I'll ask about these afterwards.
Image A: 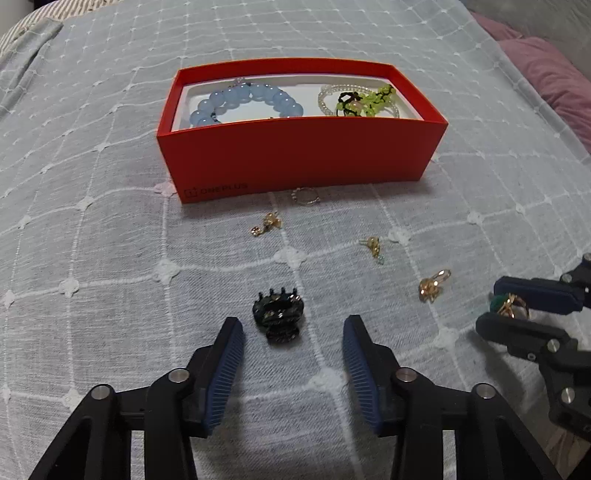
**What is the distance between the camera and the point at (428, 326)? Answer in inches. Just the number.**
5.2

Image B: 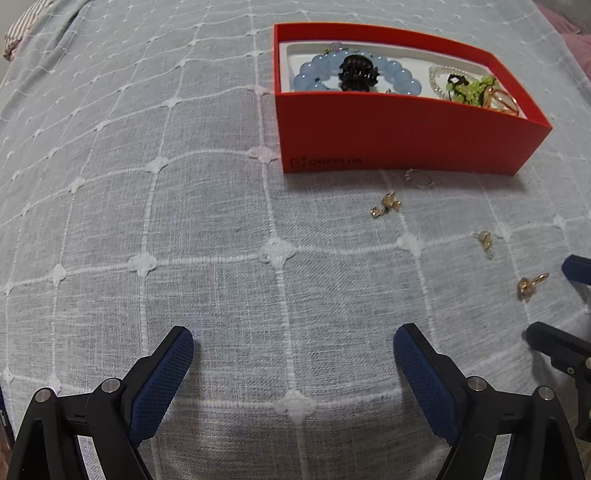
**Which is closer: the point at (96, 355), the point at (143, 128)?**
point at (96, 355)

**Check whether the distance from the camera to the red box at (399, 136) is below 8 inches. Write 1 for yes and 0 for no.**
1

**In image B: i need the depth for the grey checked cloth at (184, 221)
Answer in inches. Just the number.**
5.4

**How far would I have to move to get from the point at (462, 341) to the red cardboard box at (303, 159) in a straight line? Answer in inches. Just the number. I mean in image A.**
5.6

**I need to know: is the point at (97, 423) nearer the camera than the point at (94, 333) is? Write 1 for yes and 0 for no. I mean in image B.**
1

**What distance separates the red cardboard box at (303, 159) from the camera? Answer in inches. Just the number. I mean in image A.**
6.2

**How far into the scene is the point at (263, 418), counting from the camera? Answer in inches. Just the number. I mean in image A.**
4.1

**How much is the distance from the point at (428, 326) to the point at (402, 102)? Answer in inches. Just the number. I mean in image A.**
6.5

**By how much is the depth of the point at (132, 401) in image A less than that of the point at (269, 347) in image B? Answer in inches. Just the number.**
1.9

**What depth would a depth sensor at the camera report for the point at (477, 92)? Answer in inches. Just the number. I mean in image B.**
5.2

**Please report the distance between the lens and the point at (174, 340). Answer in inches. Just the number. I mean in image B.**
3.8

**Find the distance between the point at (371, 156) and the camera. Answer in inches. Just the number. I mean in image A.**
6.4

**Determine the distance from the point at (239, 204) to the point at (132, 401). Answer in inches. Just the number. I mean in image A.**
5.1

